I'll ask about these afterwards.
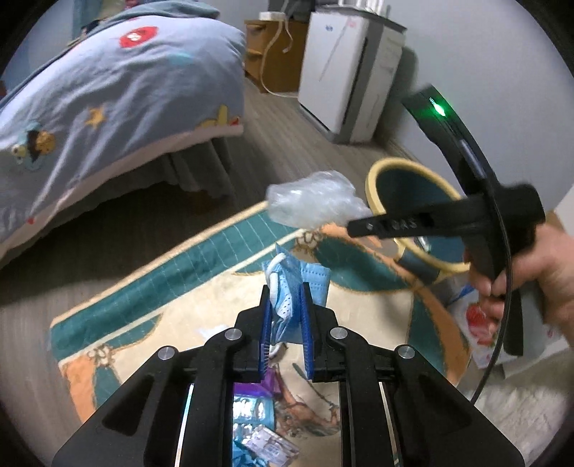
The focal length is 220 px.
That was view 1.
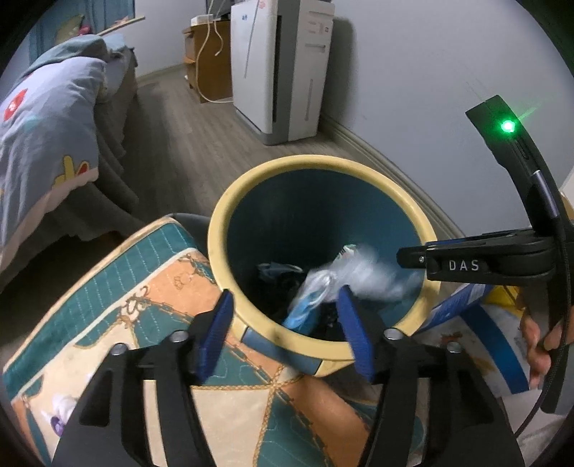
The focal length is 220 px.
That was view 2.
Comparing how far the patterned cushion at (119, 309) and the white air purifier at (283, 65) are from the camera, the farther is the white air purifier.
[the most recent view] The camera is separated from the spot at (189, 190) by 24in.
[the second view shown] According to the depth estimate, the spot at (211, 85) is 38in from the camera.
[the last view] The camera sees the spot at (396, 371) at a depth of 2in.
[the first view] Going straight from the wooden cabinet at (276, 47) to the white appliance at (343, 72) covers 23in.
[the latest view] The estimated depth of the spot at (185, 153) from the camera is 29in.
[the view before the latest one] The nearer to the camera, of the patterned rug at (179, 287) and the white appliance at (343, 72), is the patterned rug.
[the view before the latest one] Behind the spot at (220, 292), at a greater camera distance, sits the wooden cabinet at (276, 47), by 26in.
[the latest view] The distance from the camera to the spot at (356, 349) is 3in.
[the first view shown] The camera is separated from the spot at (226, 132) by 13in.
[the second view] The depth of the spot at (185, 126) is 34in.
